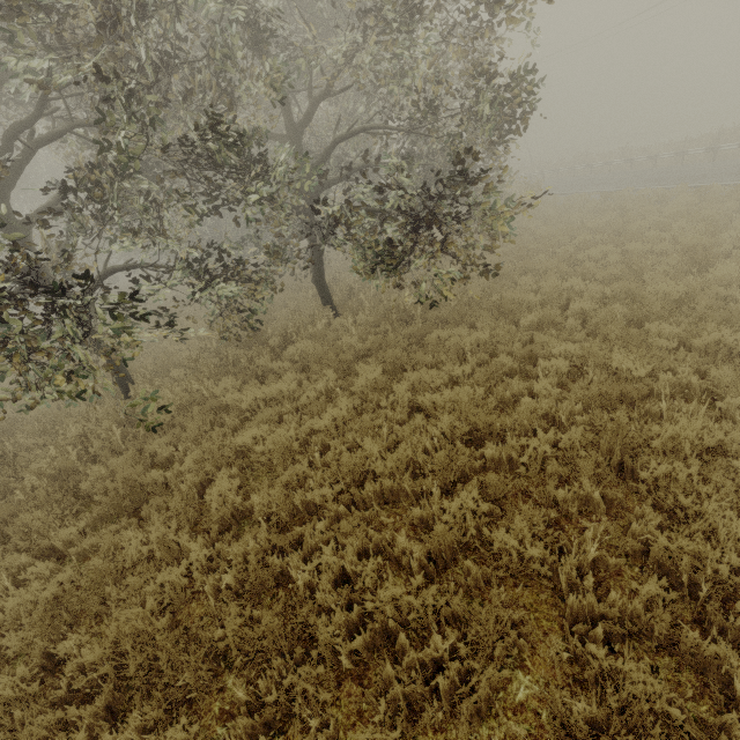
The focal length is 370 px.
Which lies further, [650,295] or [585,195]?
[585,195]

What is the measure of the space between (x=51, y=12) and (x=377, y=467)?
697 centimetres

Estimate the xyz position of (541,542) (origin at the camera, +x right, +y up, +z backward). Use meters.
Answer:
(1.68, -1.69, -3.62)

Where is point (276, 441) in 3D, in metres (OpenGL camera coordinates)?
(-1.41, -1.08, -5.61)

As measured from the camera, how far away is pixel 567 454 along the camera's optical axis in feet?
15.7

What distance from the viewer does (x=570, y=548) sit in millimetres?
3656

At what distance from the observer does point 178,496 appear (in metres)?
5.13

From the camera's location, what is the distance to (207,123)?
506 cm

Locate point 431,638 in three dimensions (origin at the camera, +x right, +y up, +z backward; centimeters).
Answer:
(53, -231, -318)

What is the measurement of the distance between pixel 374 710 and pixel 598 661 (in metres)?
1.80

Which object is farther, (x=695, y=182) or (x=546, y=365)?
(x=695, y=182)

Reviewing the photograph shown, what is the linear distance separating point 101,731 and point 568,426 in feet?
19.9

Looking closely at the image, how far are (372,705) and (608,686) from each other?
177cm

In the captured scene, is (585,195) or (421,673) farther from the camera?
(585,195)

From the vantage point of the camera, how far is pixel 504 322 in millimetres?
8258

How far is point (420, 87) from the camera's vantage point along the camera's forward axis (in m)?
6.80

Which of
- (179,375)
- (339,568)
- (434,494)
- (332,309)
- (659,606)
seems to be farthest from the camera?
(332,309)

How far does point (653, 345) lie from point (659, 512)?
3264 mm

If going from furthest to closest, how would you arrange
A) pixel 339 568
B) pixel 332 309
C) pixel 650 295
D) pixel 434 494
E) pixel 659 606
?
pixel 332 309 > pixel 650 295 > pixel 434 494 > pixel 339 568 > pixel 659 606

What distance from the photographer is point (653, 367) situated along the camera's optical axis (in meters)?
5.67

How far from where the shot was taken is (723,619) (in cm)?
281

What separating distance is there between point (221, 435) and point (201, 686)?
3.86 meters
